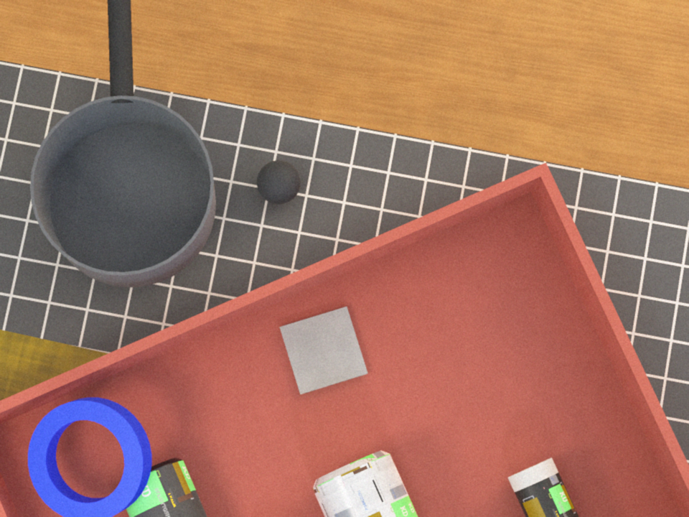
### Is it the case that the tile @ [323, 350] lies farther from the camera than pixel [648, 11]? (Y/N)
N

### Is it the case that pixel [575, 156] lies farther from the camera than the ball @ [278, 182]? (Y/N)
Y

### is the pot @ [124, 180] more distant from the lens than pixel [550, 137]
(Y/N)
N

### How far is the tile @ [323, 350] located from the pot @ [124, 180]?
26 cm

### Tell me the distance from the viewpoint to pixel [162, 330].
163 cm

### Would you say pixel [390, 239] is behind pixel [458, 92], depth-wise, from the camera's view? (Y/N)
N

